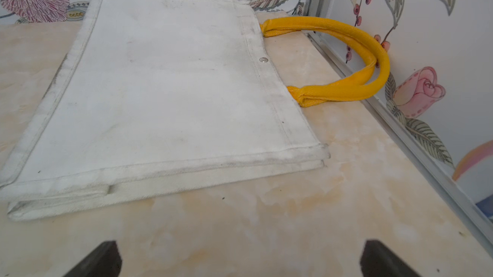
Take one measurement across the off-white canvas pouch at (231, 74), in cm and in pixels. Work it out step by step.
Real span ≈ 41.6 cm
Edge pixels: (37, 110), (379, 48)
Span in pixels = sqrt((379 - 37)^2 + (110 - 48)^2) = 348 px
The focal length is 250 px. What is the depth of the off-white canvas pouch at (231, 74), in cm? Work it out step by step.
Depth = focal length * real span / span in pixels = 250 * 41.6 / 348 = 29.9 cm
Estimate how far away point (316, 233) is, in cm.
18.5
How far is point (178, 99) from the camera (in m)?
0.260
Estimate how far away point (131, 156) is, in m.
0.199
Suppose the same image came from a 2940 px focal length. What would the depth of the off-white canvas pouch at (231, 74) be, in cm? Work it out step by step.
Depth = focal length * real span / span in pixels = 2940 * 41.6 / 348 = 351.4 cm
